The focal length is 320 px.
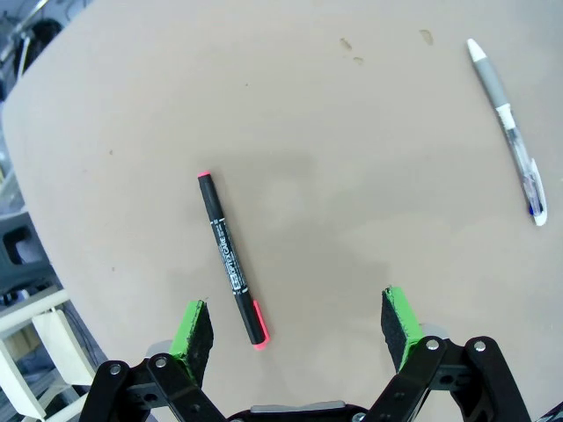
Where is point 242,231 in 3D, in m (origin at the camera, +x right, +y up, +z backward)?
(-0.027, -0.011, -0.217)

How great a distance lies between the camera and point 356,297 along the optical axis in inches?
8.43

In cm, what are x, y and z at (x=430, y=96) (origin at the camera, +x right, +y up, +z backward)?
(9.8, 7.9, -18.4)

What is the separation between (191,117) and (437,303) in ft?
0.72

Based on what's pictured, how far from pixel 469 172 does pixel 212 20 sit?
0.682ft

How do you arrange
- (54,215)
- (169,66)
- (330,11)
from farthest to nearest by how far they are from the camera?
(54,215)
(169,66)
(330,11)

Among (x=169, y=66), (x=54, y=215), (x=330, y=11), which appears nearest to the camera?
(x=330, y=11)

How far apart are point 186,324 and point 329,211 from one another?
12.1 centimetres

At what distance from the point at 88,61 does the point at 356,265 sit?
268 mm

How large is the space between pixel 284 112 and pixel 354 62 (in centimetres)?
5.7

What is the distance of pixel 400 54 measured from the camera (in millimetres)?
183

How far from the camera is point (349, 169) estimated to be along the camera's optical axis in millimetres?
200

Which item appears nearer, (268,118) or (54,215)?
(268,118)

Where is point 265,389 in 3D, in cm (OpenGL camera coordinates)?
(-1.3, -14.6, -23.9)

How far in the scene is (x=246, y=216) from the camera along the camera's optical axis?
0.704 ft

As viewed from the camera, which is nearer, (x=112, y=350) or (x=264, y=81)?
(x=264, y=81)

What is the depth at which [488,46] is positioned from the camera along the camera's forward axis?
0.560 feet

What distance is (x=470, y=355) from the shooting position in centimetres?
8.4

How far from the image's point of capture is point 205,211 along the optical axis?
218 millimetres

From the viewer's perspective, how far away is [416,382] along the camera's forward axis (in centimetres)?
7.5

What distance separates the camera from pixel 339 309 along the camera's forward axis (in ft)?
0.71

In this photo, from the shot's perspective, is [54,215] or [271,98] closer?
[271,98]

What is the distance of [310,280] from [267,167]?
0.08 meters
